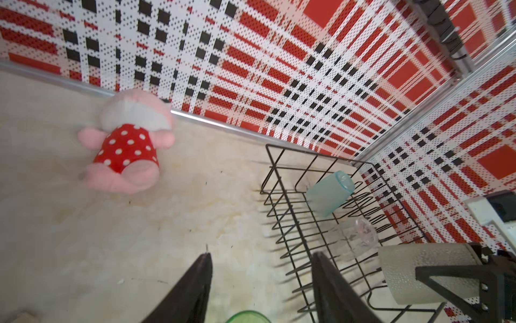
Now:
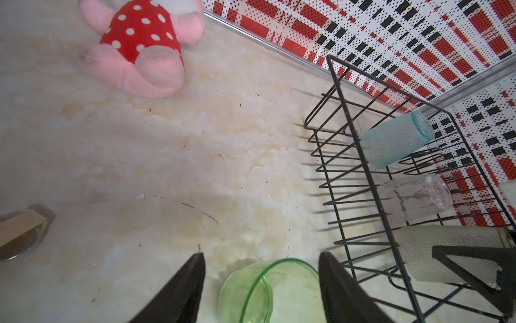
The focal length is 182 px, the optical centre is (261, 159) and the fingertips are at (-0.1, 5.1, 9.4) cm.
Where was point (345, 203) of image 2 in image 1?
[300, 253]
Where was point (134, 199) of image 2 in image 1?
[114, 285]
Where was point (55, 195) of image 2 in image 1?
[45, 294]
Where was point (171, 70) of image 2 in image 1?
[150, 176]
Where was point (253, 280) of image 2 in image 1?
out of view
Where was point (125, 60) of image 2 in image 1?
[113, 172]
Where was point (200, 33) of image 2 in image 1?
[172, 142]
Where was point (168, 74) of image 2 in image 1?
[147, 179]
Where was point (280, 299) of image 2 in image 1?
out of view
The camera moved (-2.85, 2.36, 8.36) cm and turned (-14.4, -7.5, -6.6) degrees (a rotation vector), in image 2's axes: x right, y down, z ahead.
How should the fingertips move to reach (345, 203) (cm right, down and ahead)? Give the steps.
In image 1: (300, 253)
Lens distortion: small
With the camera's turn undone = (300, 253) rotated by (14.4, 7.5, 6.6) degrees = (313, 208)
Disparity in x = 313 - 345 = -32 px
Pixels from centre = 313 - 261 = 52 px
Depth = (focal length * move right - pixels from centre * move ahead) / disparity = (182 * (-2.85) - 52 * 8.36) / (-32) = (-518.7 - 434.72) / (-32) = -953.42 / (-32) = 29.8 cm
Right of the camera ~ 13.7 cm
Down from the camera ~ 6.7 cm
From the fingertips = (right, down, depth) - fingertips = (13.7, 6.7, 29.8) - (-0.1, 5.1, 9.4) = (13.8, 1.6, 20.4) cm
Is that point where the fingertips would close? no
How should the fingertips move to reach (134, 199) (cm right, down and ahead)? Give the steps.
In image 1: (114, 285)
Lens distortion: small
With the camera's turn undone = (114, 285) rotated by (14.4, 7.5, 6.6) degrees = (154, 207)
Disparity in x = 154 - 134 = 20 px
Pixels from centre = 154 - 261 = -107 px
Depth = (focal length * move right - pixels from centre * move ahead) / disparity = (182 * (-2.85) - (-107) * 8.36) / 20 = (-518.7 - (-894.52)) / 20 = 375.82 / 20 = 18.8 cm
Right of the camera ~ -13.3 cm
Down from the camera ~ 3.9 cm
From the fingertips = (right, down, depth) - fingertips = (-13.3, 3.9, 18.8) - (-0.1, 5.1, 9.4) = (-13.2, -1.2, 9.4) cm
Is that point where the fingertips would close? no
